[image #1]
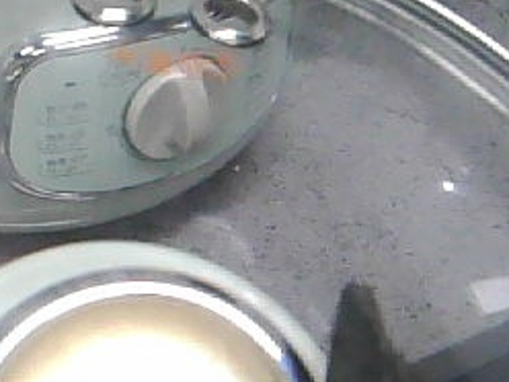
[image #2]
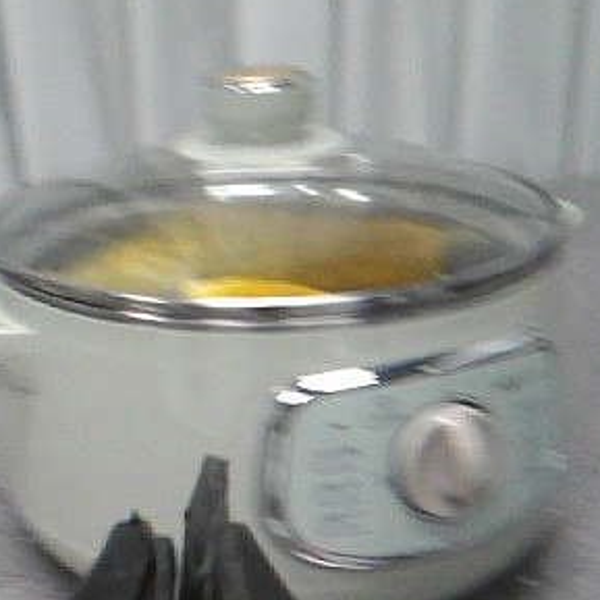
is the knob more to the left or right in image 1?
left
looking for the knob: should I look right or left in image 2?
right
